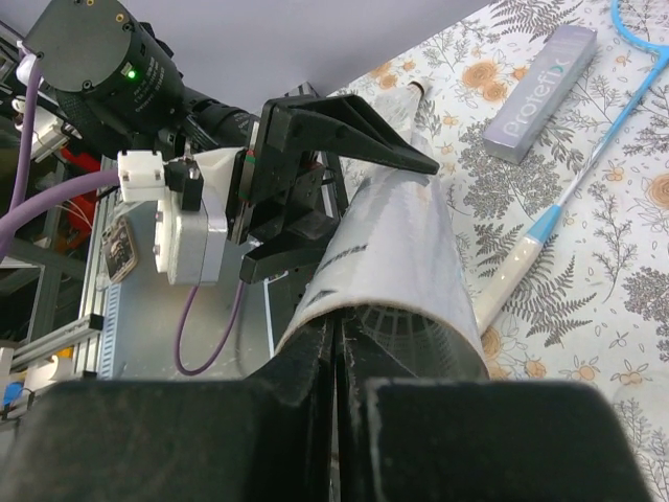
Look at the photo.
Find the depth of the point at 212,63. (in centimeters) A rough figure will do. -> approximately 67 cm
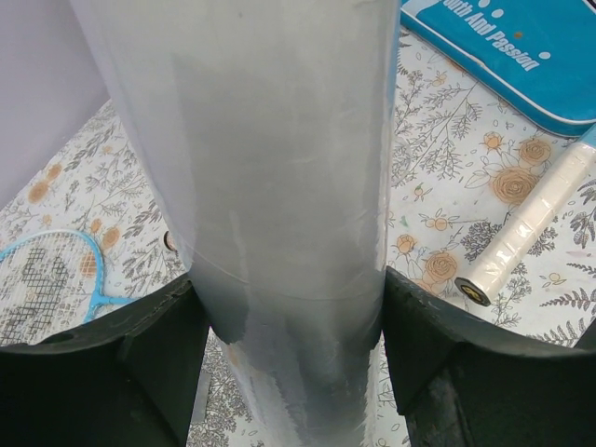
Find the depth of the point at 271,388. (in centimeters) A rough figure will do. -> approximately 12 cm
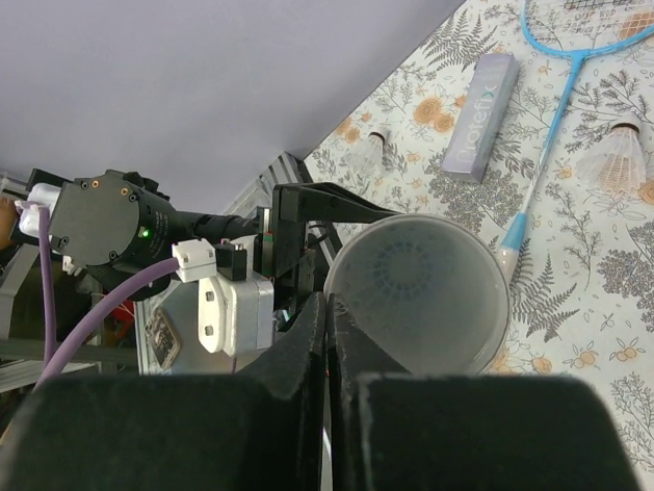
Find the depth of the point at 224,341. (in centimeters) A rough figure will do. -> approximately 22 cm
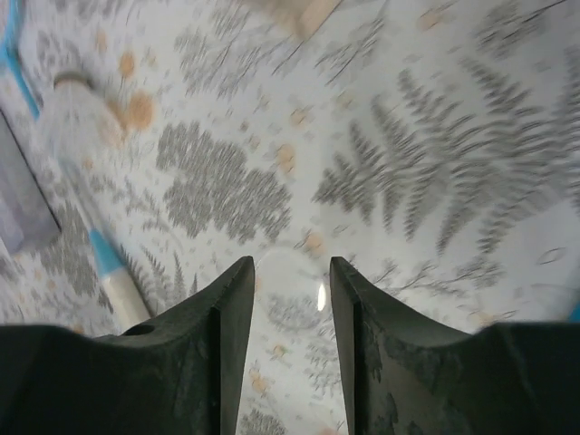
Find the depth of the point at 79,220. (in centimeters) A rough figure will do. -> approximately 36 cm
